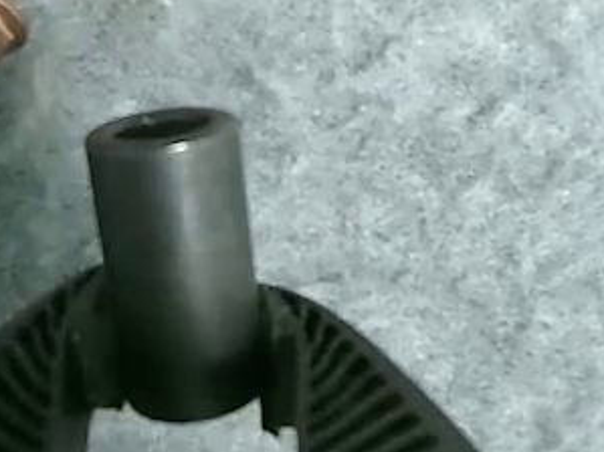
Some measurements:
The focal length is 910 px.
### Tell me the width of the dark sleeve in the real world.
Close to 1.9 centimeters.

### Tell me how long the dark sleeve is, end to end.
4.0 centimeters end to end.

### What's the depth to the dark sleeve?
The dark sleeve sits about 11.0 centimeters away.

